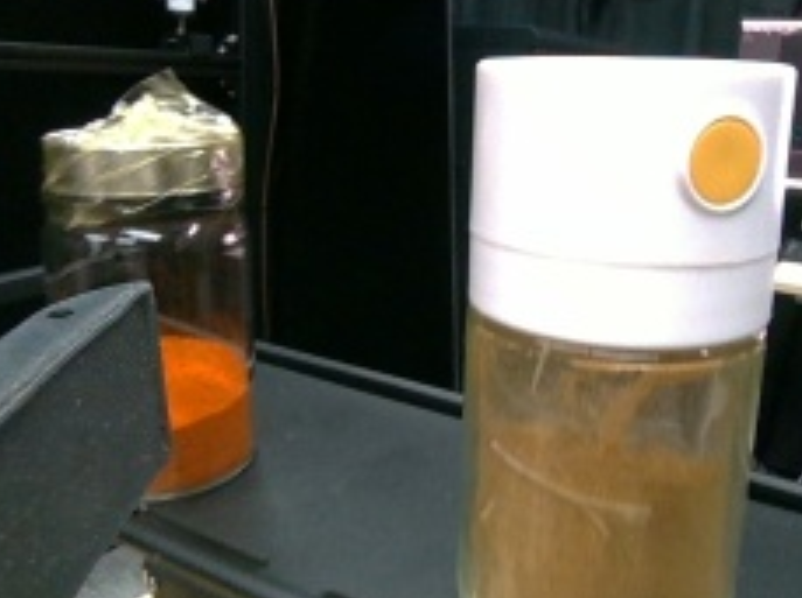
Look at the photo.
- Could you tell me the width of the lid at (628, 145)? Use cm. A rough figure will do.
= 5
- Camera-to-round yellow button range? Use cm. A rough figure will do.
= 12
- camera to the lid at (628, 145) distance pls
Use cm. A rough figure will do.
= 12
